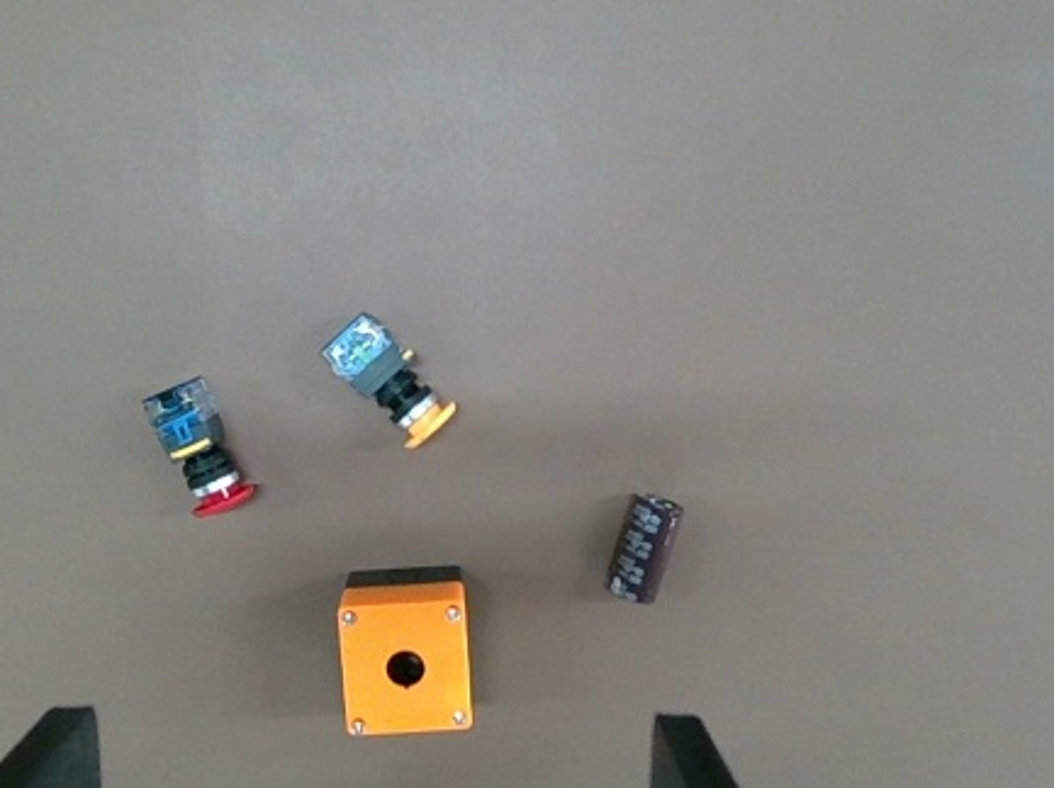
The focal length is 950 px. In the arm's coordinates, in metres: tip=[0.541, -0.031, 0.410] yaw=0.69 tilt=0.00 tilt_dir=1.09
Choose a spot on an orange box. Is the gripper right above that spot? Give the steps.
Orange box: at (400, 616)
Where the gripper would land: (420, 422)
Offset right in the picture ≈ -0.011 m
Offset up in the picture ≈ -0.106 m
Picture right, in the arm's axes = (cos(yaw), sin(yaw)) = (cos(0.69), sin(0.69)) = (0.771, 0.637)
Picture up, in the arm's axes = (-sin(yaw), cos(yaw)) = (-0.637, 0.771)
Move = offset right × picture right + offset up × picture up = -0.011 × (0.771, 0.637) + (-0.106) × (-0.637, 0.771) = (0.059, -0.089) m
New position = tip + move = (0.541, -0.031) + (0.059, -0.089) = (0.600, -0.120) m
Distance to move = √(0.059² + (-0.089)²) = 0.107 m
Lined up (within 0.02 m)? 0.107 ≥ 0.02, so no
